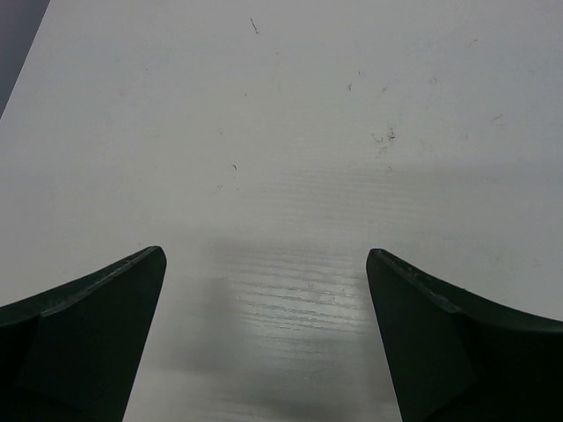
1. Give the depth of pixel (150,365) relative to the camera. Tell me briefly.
18.0 centimeters.
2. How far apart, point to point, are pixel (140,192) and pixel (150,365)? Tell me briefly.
roughly 10.3 centimeters
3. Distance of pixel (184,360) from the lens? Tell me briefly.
Somewhere near 17.8 centimeters.
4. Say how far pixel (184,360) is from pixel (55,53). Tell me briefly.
26.8 centimeters
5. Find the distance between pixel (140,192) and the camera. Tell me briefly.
Around 21.8 centimeters.
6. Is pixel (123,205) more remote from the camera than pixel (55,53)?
no
